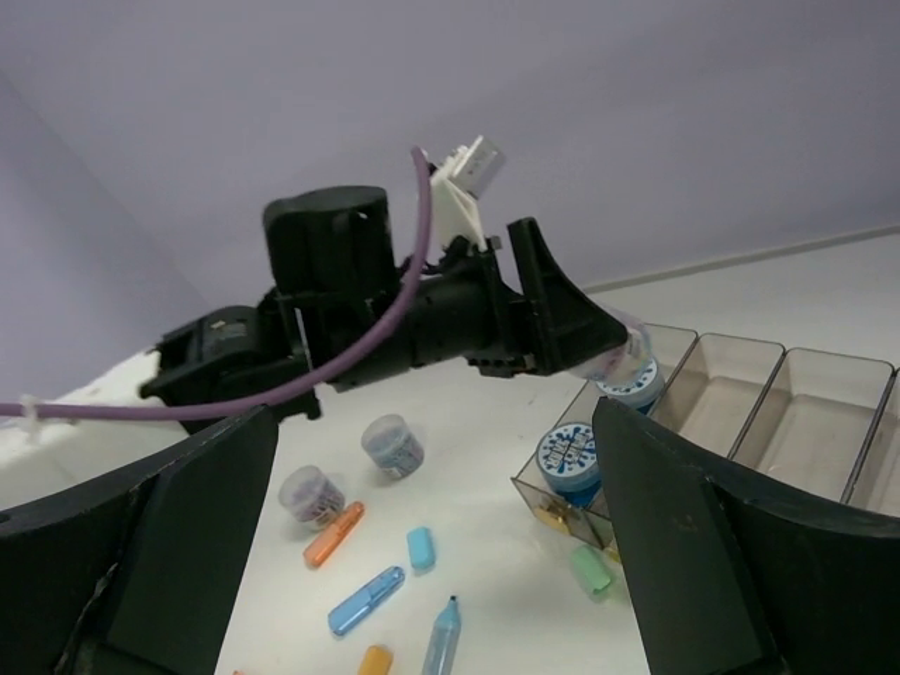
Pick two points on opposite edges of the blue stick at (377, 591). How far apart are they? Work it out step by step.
Physical size ≈ 8.7 cm
Edges: (331, 627), (404, 571)
Apparent size = sqrt((404 - 331)^2 + (627 - 571)^2) = 92 px
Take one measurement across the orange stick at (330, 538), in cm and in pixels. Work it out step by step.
Physical size ≈ 8.8 cm
Edges: (306, 565), (362, 504)
Apparent size = sqrt((362 - 306)^2 + (565 - 504)^2) = 83 px
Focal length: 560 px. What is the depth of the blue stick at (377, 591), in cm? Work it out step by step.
Distance = focal length * physical size / apparent size = 560 * 8.7 / 92 = 53.0 cm
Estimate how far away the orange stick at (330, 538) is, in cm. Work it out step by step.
Distance = focal length * physical size / apparent size = 560 * 8.8 / 83 = 59.4 cm
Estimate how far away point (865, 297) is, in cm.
56.4
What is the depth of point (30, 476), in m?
0.289
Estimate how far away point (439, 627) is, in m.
0.485
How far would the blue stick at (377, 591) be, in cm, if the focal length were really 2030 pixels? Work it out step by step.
Distance = focal length * physical size / apparent size = 2030 * 8.7 / 92 = 192.0 cm
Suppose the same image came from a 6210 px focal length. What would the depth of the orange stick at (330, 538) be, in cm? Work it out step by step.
Distance = focal length * physical size / apparent size = 6210 * 8.8 / 83 = 658.4 cm
